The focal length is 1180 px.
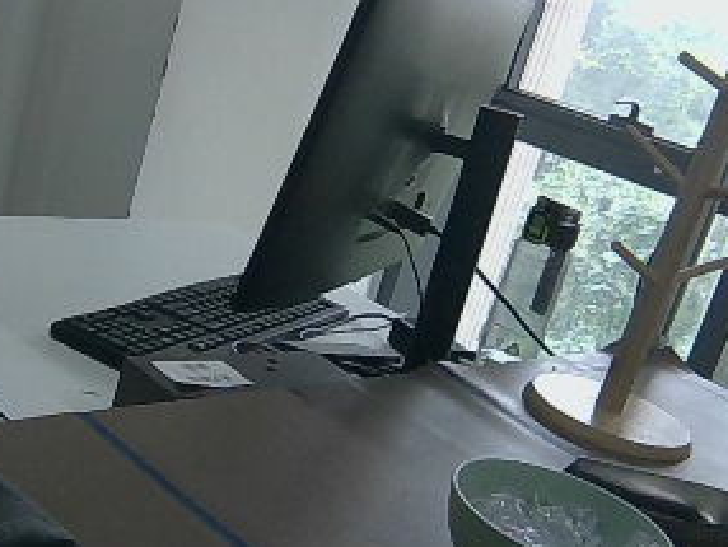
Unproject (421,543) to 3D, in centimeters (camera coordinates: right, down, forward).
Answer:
(3.6, 17.2, 76.2)

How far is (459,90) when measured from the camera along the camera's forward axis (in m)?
1.193

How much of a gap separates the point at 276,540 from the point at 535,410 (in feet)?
1.413

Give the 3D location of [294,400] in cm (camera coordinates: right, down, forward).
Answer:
(-5.5, 10.0, 92.9)

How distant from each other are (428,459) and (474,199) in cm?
34.4

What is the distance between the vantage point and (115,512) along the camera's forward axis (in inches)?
26.48

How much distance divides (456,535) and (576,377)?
486 millimetres

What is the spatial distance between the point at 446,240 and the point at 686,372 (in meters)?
0.362

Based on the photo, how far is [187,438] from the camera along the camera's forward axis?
0.803m

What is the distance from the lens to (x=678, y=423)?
1137 mm

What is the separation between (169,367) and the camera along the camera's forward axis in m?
1.000

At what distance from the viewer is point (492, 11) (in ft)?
3.869

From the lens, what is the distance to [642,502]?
0.862m

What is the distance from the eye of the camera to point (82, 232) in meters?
1.524

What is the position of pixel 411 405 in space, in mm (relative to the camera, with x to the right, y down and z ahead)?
(38, 110, 996)

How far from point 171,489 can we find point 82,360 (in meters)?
0.435

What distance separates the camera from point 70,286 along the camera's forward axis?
4.325ft

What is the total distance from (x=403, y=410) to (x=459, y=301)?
9.61 inches
